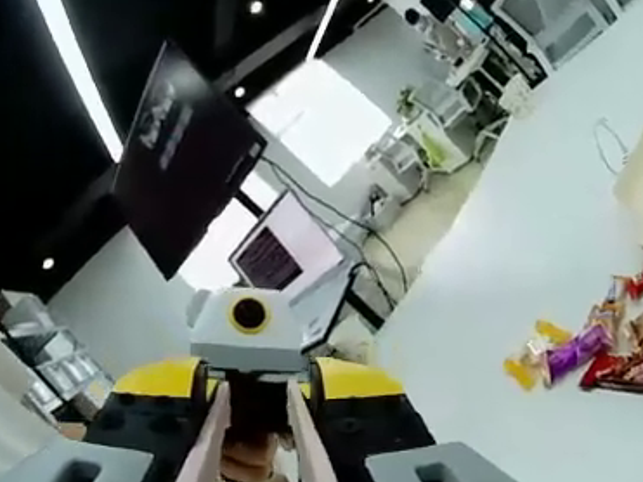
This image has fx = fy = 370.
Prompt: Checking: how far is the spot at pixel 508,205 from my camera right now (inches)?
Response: approx. 25.9 in

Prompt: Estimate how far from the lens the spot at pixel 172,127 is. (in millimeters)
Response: approx. 771 mm

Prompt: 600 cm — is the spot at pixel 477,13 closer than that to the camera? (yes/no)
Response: yes

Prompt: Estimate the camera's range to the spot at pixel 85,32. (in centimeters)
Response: approx. 196.7 cm

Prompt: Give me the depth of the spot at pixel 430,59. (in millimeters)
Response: approx. 5514 mm

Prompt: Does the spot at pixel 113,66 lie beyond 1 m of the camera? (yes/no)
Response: yes

